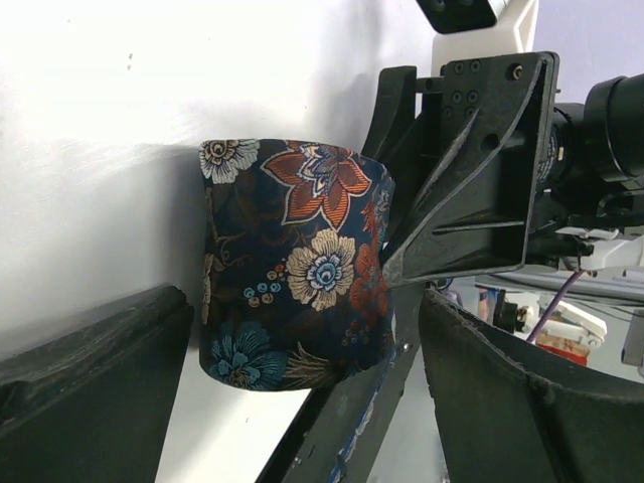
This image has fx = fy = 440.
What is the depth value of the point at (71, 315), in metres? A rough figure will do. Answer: Around 0.12 metres
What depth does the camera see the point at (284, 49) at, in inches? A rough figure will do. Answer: Around 8 inches
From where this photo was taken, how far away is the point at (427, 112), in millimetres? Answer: Around 254 millimetres
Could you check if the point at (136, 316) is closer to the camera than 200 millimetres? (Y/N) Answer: Y
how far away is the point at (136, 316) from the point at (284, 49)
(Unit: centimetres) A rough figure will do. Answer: Around 14 centimetres
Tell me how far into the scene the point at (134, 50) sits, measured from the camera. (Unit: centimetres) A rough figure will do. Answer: Around 13 centimetres
